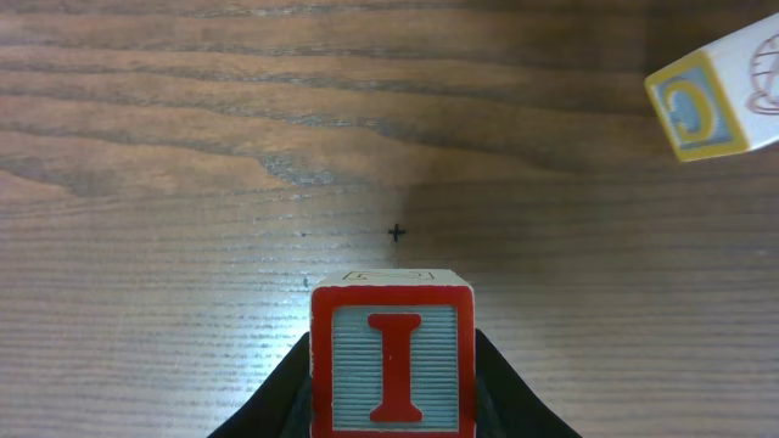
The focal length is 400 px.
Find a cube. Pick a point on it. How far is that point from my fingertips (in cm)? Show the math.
Where the fingertips would meet: at (385, 362), depth ≈ 9.5 cm
Cube: at (393, 347), depth ≈ 7.1 cm
Ahead = object depth − fingertip depth = 7.1 − 9.5 = -2.4 cm
Right of the fingertips ≈ 0.2 cm
Down from the fingertips ≈ -1.1 cm
Total distance = √(ahead² + right² + down²) = √((-2.4)² + 0.2² + (-1.1)²) = 2.6 cm
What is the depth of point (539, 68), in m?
0.13
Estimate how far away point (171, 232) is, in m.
0.15
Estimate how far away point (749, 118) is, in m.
0.10
